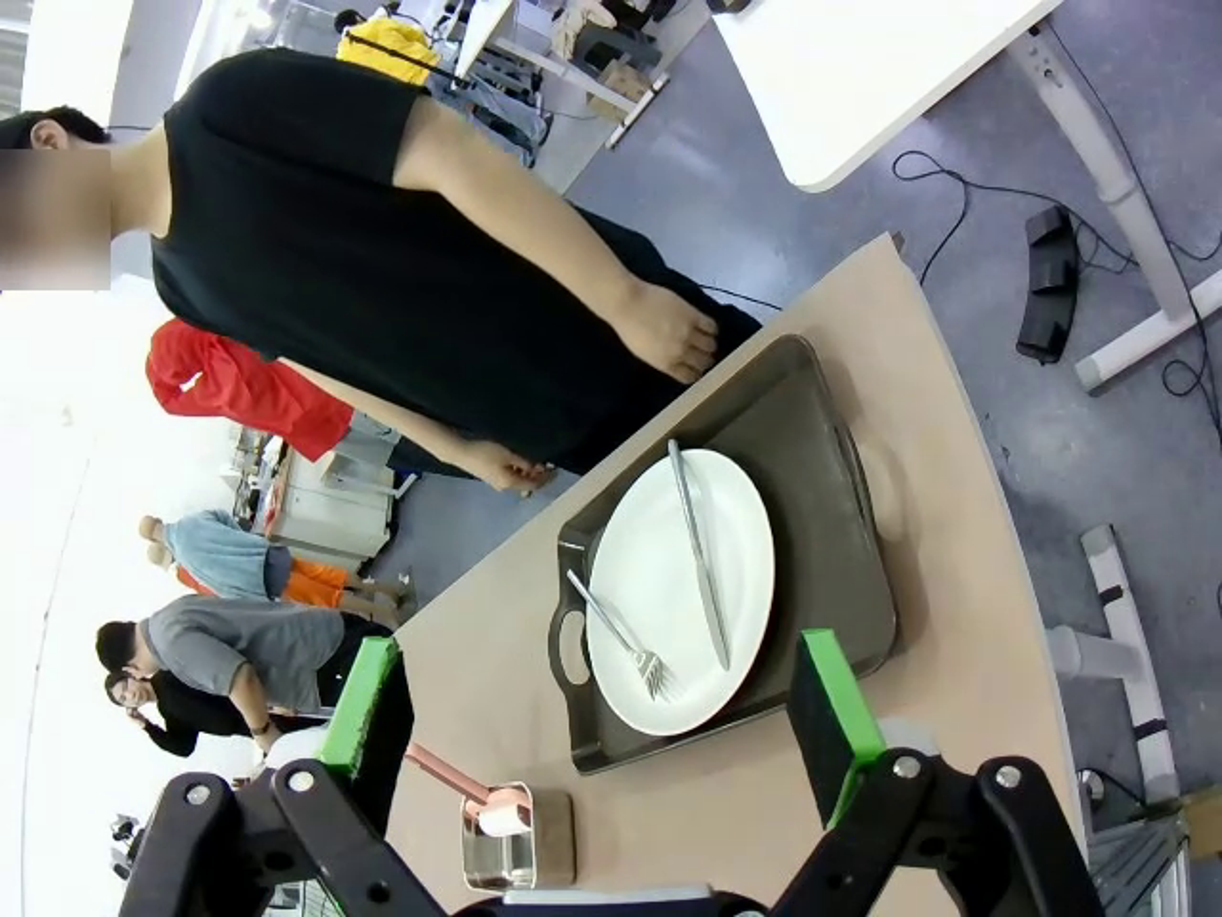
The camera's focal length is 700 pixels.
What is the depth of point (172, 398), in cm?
229.2
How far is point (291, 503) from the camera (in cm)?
424.3
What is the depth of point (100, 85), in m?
2.70
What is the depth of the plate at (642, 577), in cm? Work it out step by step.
Real size: about 25.4 cm
Edge pixels: (667, 734), (695, 449)
Size in pixels = sqrt((695 - 667)^2 + (734 - 449)^2) = 286 px
Depth = focal length * real size / size in pixels = 700 * 25.4 / 286 = 62.2 cm
